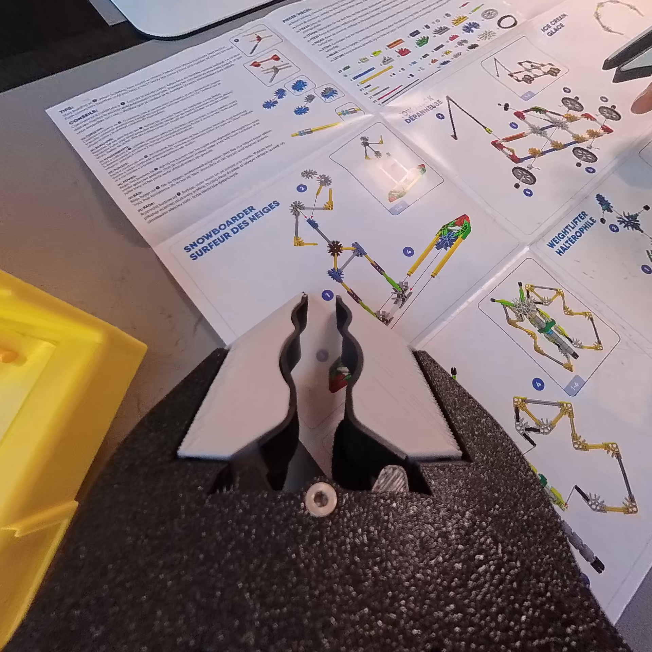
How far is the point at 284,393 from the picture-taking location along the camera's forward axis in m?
0.079

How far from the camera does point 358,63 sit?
8.86 inches

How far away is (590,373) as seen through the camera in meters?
0.156

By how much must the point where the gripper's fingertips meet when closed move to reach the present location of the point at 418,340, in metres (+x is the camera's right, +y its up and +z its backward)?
(0.053, -0.023, -0.003)

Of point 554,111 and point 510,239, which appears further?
point 554,111

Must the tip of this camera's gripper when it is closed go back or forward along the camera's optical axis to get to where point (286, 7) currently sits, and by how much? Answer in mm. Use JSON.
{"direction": "forward", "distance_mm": 88}

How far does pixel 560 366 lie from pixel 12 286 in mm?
234

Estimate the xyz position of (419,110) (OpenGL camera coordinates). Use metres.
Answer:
(0.073, 0.167, -0.213)

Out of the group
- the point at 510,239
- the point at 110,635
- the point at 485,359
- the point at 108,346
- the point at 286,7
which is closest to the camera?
the point at 110,635

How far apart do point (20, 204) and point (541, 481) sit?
333 millimetres

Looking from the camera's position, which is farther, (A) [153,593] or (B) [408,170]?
(B) [408,170]

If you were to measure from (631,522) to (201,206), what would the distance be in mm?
289

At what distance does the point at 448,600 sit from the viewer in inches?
1.60

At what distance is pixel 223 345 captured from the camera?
149 millimetres

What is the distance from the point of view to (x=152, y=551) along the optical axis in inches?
1.78

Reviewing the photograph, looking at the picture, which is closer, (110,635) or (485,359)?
(110,635)

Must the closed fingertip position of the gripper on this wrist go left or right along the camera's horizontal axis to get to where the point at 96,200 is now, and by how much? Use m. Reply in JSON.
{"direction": "left", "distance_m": 0.144}

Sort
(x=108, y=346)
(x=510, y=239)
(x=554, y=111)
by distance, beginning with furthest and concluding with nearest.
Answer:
(x=554, y=111) > (x=510, y=239) > (x=108, y=346)

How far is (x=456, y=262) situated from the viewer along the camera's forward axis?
0.173m

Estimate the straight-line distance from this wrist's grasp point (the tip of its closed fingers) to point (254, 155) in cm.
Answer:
12.1

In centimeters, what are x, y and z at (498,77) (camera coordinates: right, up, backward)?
(14.4, 20.8, -22.9)

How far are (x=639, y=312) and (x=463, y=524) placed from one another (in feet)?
0.696

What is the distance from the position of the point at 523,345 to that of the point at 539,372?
1.7 cm

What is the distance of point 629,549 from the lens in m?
0.130

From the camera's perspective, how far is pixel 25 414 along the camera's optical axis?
0.089m

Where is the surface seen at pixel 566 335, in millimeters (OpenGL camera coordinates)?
(142, -6, -162)

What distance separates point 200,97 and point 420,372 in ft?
0.822
